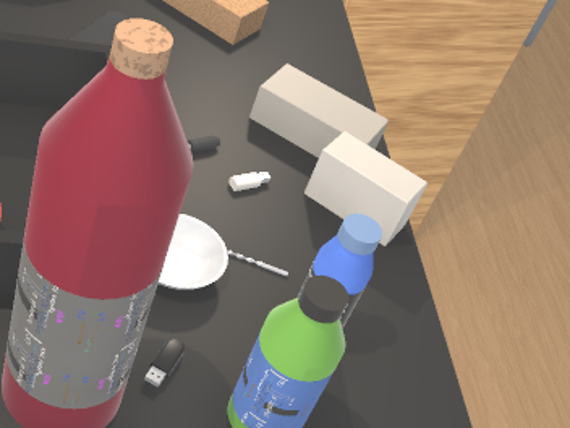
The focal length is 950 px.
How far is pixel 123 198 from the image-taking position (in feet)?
1.620

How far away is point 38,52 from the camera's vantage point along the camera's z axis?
841mm

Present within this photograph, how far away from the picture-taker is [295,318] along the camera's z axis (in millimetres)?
626

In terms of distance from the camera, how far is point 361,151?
88.9 centimetres

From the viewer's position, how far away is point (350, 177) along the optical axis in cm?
87.4

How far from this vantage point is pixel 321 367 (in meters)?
0.632

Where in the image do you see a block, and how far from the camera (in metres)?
(313,112), 0.938 metres
